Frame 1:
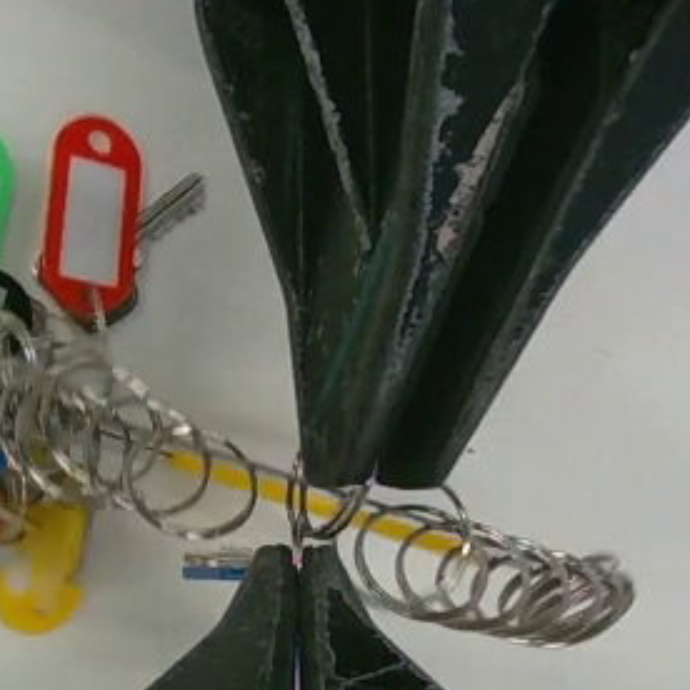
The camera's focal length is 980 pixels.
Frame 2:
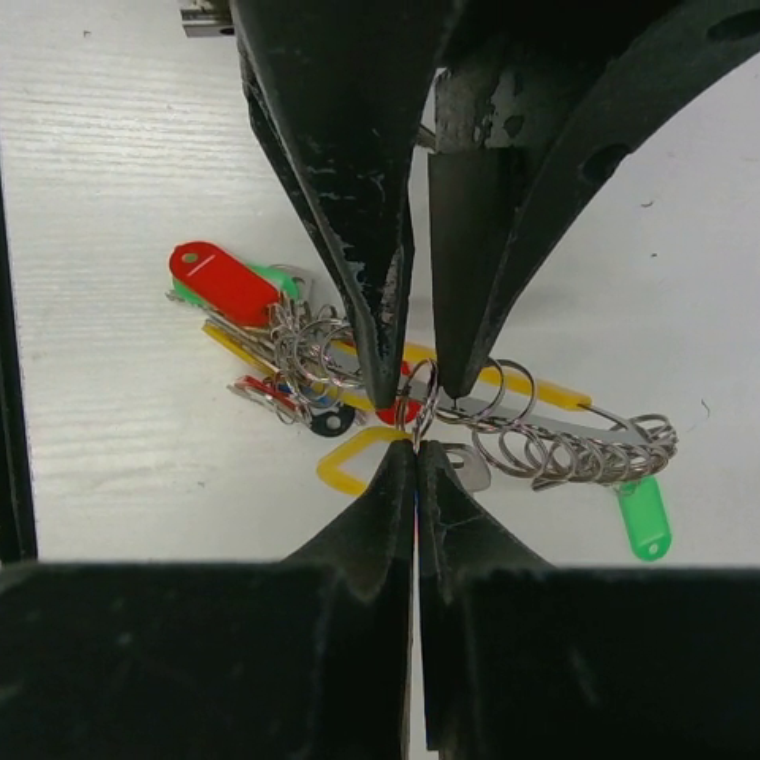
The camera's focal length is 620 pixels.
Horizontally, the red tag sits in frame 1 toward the left.
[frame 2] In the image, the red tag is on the left.
